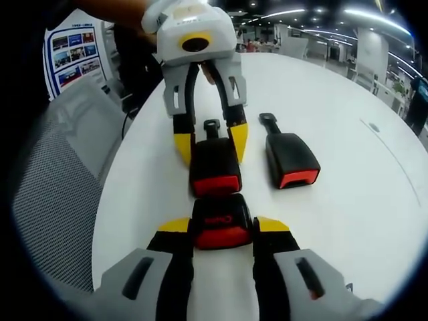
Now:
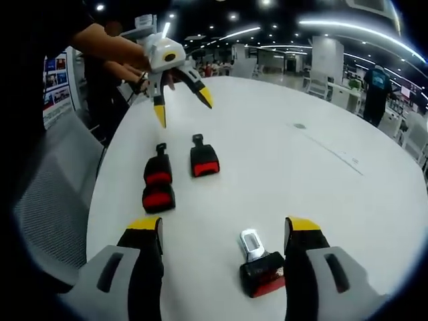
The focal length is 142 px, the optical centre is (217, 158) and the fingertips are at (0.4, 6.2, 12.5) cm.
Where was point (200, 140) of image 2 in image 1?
[273, 123]
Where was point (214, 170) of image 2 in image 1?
[307, 181]
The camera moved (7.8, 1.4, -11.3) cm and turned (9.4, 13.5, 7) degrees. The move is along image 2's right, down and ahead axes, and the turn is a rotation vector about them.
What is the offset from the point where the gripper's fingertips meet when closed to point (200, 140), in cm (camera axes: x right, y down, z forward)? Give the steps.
In image 1: (273, 123)
Lens distortion: too large to triangulate
Depth by eye ≈ 36.1 cm
Right of the camera ≈ -4.5 cm
Down from the camera ≈ -4.5 cm
From the fingertips = (right, down, depth) - fingertips = (-4.5, -4.5, 36.1) - (0.4, 6.2, 12.5) = (-4.9, -10.7, 23.6) cm
Would closing now pinch that exact spot? no
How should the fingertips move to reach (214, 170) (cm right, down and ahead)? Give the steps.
In image 1: (307, 181)
Lens distortion: too large to triangulate
Depth by eye ≈ 26.2 cm
Right of the camera = (x - centre x) · depth / focal length = (214 - 217) · 26.2 / 142 = -0.6 cm
Down from the camera = (y - centre y) · depth / focal length = (170 - 158) · 26.2 / 142 = 2.2 cm
From the fingertips = (right, down, depth) - fingertips = (-0.6, 2.2, 26.2) - (0.4, 6.2, 12.5) = (-1.0, -4.0, 13.7) cm
Would closing now pinch that exact spot? no
